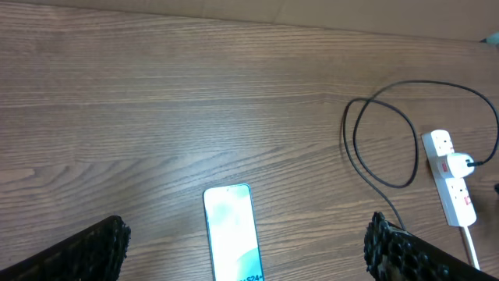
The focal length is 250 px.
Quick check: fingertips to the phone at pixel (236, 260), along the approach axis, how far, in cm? around 19.6 cm
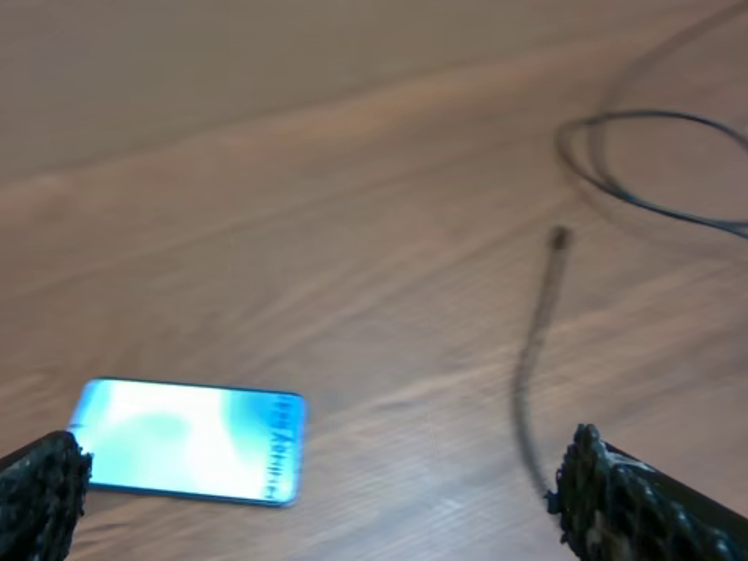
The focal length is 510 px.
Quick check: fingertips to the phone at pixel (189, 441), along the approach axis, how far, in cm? around 18.4 cm
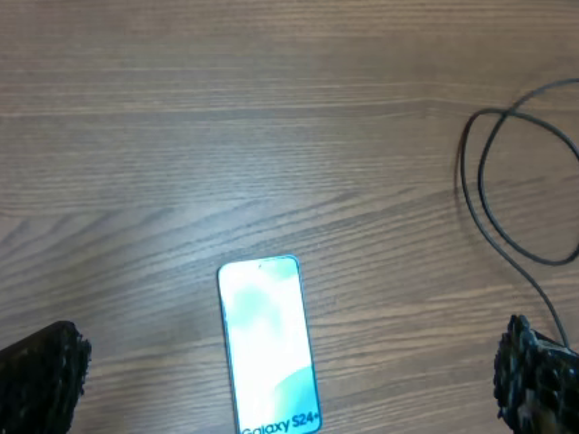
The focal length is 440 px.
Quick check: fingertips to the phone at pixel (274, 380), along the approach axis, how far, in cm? around 20.4 cm
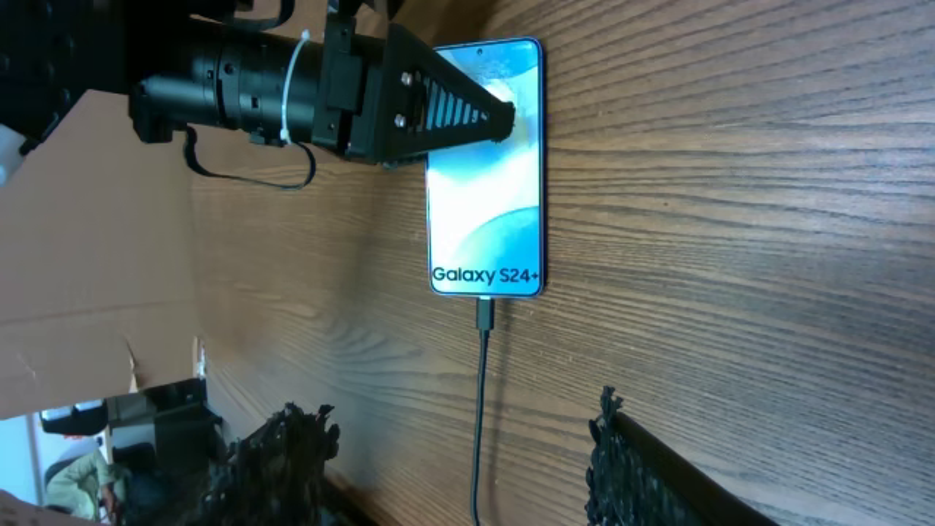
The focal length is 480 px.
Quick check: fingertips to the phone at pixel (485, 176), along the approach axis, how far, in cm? around 23.2 cm
